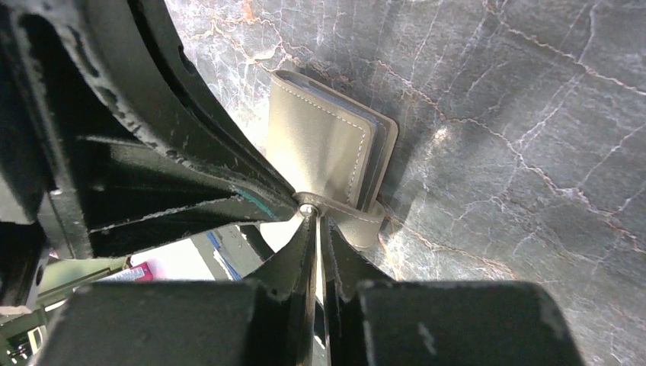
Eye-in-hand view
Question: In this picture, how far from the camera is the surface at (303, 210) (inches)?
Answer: ~5.9 in

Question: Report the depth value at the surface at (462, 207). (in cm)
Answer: ~13.0 cm

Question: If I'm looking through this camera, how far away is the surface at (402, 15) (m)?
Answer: ~0.126 m

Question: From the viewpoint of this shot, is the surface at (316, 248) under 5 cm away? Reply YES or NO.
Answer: NO

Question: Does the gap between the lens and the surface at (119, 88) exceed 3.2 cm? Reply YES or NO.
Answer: YES

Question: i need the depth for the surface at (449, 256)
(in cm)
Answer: ~14.1 cm

